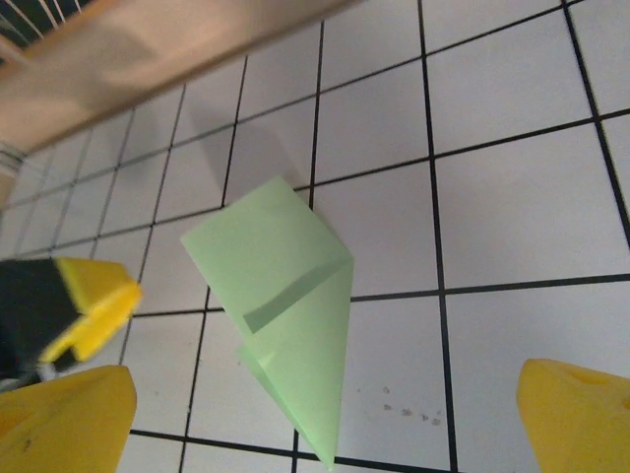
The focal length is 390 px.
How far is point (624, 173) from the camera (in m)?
0.217
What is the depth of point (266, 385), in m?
0.280
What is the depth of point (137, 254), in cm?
41.5
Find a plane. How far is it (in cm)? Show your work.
Position in the image: (285, 296)
Edges: (241, 360), (349, 295)
Span in the image = sqrt((349 - 241)^2 + (360 - 295)^2) = 126 px
Real span ≈ 9.7 cm
Distance from the camera = focal length * real span / span in the image = 390 * 9.7 / 126 = 30.0 cm
